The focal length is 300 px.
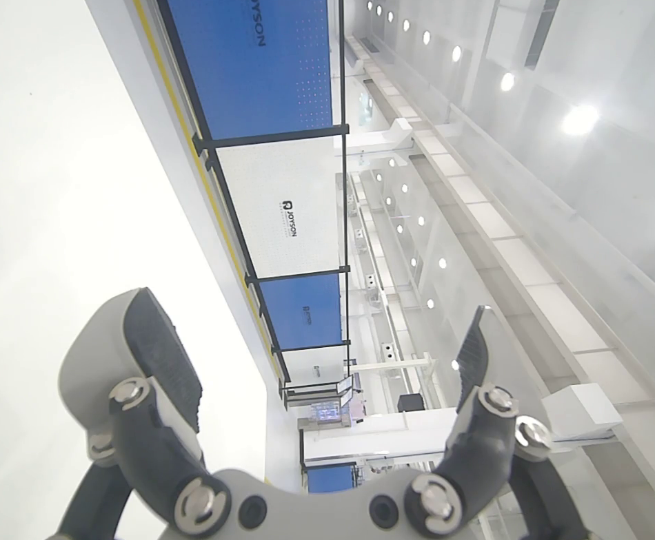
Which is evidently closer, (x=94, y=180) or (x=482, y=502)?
(x=482, y=502)

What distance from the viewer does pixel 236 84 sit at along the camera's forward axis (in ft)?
4.89

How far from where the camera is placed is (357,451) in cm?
325.3

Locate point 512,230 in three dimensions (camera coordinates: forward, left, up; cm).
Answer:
(368.4, -212.5, 45.6)

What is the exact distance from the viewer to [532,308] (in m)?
3.12

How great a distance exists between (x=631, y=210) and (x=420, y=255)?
2692 mm

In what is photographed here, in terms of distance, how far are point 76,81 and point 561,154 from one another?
3892 mm

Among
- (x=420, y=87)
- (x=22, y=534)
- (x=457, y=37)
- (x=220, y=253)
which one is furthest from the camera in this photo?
(x=420, y=87)

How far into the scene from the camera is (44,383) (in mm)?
204

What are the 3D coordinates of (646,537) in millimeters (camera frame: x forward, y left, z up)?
(2285, -2254, -1903)

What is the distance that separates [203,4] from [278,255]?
139.0 centimetres

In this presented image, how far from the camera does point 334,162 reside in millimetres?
1754

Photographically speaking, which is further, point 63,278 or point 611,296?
point 611,296

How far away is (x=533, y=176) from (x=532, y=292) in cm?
128.7

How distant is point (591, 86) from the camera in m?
2.77

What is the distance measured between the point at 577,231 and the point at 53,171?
3.83 metres

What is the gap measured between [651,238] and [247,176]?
3.06 metres

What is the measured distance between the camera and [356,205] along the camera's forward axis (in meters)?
6.01

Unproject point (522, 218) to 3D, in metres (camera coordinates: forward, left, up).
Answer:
(3.635, -2.209, 0.582)

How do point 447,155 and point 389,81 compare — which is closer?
point 447,155

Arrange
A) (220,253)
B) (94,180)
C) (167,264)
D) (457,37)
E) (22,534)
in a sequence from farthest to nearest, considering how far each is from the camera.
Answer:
(457,37) > (220,253) > (167,264) > (94,180) > (22,534)

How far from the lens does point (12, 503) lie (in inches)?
7.04

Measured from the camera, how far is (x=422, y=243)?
5052 millimetres
